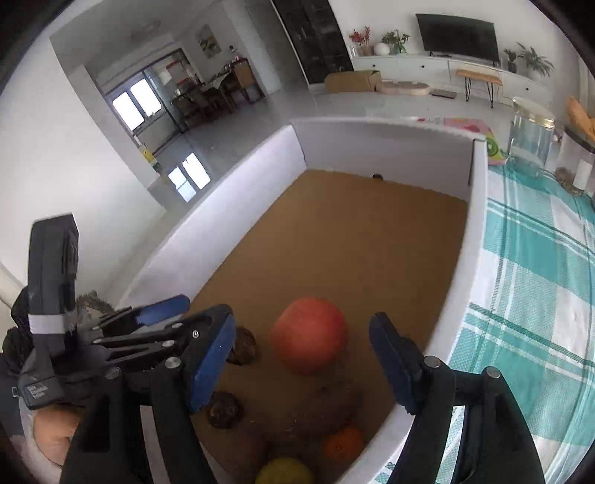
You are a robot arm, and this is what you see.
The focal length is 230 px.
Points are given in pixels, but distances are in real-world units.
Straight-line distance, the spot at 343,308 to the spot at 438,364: 162 millimeters.
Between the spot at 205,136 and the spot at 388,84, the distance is 2724 millimeters.
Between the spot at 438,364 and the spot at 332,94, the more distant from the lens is the spot at 332,94.
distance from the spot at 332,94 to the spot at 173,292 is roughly 2898 millimeters
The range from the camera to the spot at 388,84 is 1847 millimeters.
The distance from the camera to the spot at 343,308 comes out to 225 millimeters.
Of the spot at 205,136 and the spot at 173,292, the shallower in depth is the spot at 173,292.
